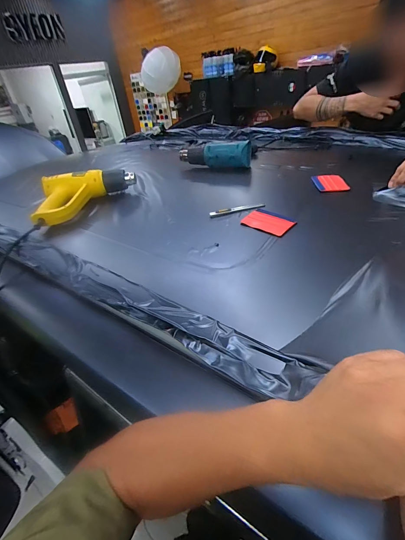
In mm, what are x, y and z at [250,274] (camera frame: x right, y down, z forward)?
(90, 8, 524)

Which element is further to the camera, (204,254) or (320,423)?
(204,254)

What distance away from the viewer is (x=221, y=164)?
902mm

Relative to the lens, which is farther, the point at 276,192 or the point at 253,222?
the point at 276,192

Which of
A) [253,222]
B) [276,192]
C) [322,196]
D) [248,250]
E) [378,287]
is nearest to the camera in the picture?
[378,287]

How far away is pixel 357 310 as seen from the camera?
36.9 centimetres

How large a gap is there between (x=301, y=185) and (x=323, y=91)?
0.588 m

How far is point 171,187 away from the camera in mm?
870

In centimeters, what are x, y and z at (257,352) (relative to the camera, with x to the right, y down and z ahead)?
(6.7, 10.1, 34.6)

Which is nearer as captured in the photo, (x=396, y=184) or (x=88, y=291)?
(x=88, y=291)

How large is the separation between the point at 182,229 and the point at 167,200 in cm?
19.3

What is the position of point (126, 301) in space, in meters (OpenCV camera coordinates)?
(-0.117, 0.048, 0.435)

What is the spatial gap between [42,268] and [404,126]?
1.207 meters

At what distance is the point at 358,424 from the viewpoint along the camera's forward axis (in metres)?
0.173

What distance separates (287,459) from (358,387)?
0.244ft

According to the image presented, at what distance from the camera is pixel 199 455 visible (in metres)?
0.245

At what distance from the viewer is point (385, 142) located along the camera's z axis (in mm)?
1046

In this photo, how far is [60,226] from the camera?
2.381ft

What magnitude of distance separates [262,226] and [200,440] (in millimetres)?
435

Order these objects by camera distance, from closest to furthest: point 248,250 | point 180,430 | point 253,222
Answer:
point 180,430
point 248,250
point 253,222

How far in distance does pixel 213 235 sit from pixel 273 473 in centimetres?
44.8

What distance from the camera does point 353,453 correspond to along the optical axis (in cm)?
17.2

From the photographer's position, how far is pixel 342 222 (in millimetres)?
605
